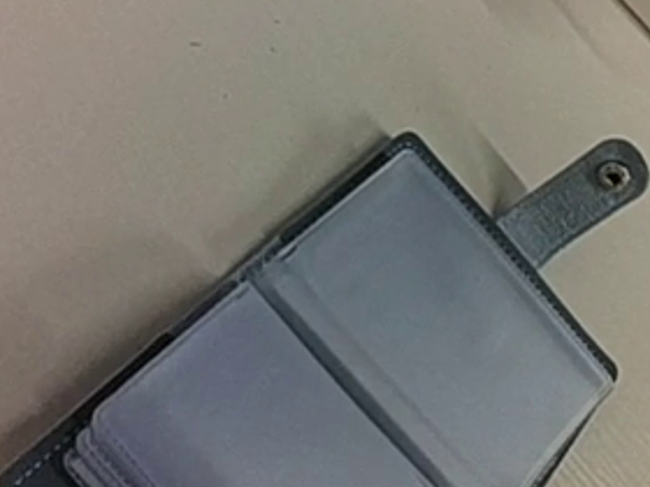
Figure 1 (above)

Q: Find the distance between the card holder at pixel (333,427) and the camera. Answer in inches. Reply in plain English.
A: Its depth is about 7.5 inches.
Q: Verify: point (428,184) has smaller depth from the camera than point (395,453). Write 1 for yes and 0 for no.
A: 0
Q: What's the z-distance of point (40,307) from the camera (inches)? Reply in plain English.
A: Around 7.2 inches.
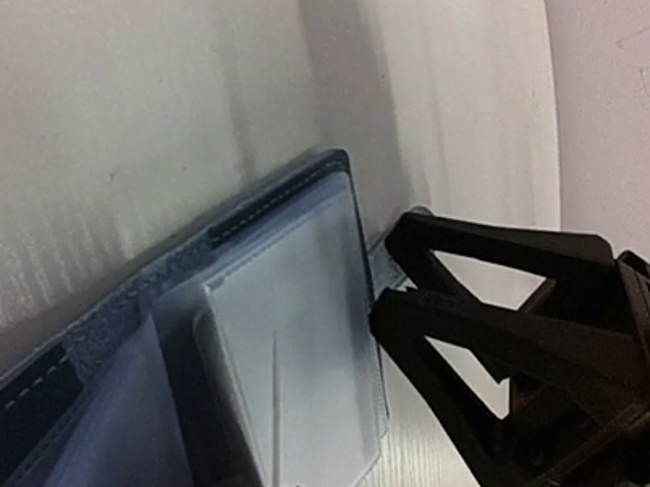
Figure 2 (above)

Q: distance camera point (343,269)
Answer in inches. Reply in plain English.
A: Around 5.9 inches.
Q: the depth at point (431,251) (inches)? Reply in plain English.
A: Maybe 7.6 inches.
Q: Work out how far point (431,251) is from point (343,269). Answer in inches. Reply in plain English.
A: They're about 2.2 inches apart.
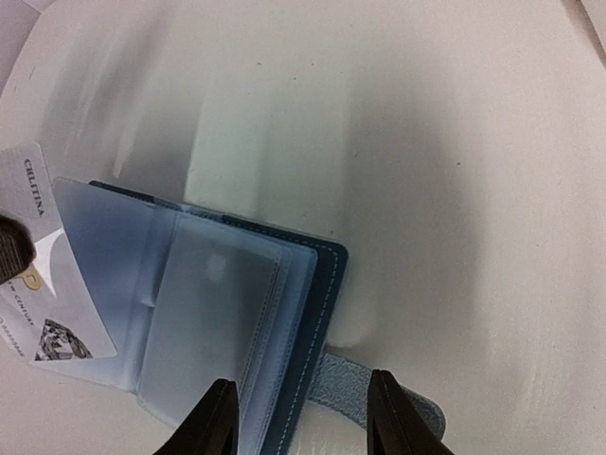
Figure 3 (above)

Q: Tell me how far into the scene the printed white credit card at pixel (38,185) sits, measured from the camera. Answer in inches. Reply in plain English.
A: It's about 3.1 inches away.
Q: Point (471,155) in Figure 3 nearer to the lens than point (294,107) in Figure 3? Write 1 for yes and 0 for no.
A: 1
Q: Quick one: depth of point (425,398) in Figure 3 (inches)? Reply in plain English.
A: It's about 4.0 inches away.
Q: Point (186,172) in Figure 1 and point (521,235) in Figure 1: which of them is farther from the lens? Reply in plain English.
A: I think point (521,235) in Figure 1.
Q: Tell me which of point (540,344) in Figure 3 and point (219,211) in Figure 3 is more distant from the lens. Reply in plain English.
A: Point (219,211) in Figure 3 is the more distant one.
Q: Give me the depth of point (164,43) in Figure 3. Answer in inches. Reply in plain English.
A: It's 7.5 inches away.
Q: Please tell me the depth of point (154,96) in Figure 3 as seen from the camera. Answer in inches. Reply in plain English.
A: About 7.1 inches from the camera.
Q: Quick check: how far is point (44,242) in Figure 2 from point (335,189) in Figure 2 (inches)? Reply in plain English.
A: 3.3 inches or so.
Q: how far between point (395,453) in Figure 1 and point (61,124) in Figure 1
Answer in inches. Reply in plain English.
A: Best guess: 4.8 inches.
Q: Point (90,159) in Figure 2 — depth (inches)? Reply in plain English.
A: About 3.6 inches.
